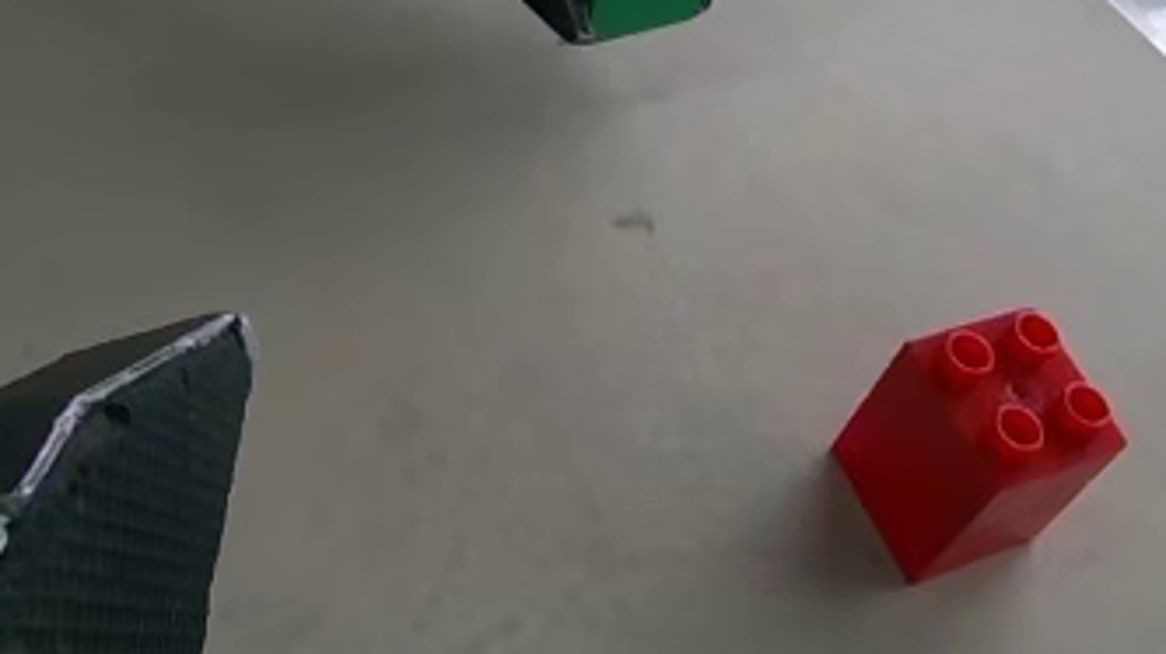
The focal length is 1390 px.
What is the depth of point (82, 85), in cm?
27.0
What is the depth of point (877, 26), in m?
0.350
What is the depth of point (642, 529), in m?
0.239
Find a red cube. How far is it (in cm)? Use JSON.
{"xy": [982, 428], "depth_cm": 22.8}
